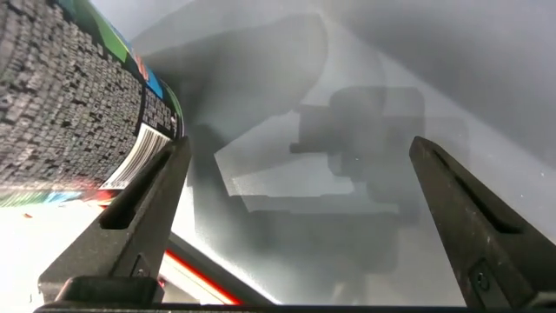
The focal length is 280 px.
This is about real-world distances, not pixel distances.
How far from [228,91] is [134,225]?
3.48 inches

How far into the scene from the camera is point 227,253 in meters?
0.14

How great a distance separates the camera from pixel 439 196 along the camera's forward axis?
0.336ft

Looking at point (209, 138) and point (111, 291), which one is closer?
point (111, 291)

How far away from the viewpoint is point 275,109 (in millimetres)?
147

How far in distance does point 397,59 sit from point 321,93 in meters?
0.05

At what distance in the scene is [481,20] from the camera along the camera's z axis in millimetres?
162

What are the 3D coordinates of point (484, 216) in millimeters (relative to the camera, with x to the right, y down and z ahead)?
(59, 17, 82)

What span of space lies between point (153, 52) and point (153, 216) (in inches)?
3.90

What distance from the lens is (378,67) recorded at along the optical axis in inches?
6.01

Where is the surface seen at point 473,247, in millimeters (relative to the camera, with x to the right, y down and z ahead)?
(57, 26, 83)

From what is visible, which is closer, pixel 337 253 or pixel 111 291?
pixel 111 291

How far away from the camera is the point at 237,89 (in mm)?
148

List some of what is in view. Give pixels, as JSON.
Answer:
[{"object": "can", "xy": [78, 103]}]

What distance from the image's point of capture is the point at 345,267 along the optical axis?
138mm

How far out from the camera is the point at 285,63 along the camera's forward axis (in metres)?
0.15

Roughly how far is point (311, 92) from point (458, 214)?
0.09m
